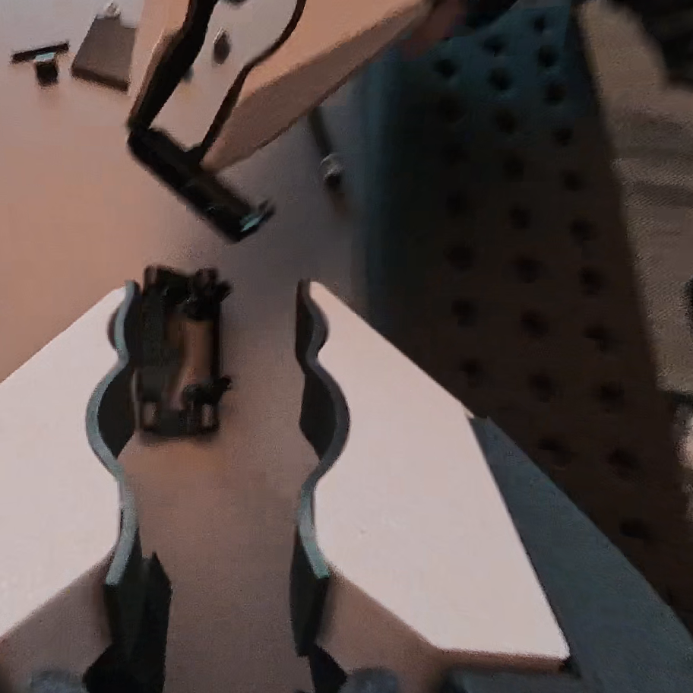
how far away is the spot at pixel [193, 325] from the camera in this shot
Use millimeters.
Roughly 190 millimeters

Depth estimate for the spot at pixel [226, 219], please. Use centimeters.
Roughly 14.6 centimeters

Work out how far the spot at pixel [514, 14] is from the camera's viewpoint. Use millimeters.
Roughly 286 millimeters

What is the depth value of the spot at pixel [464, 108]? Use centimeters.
Roughly 25.5 centimeters

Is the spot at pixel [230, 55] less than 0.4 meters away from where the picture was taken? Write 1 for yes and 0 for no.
1

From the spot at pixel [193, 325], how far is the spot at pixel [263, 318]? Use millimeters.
Roughly 29 millimeters

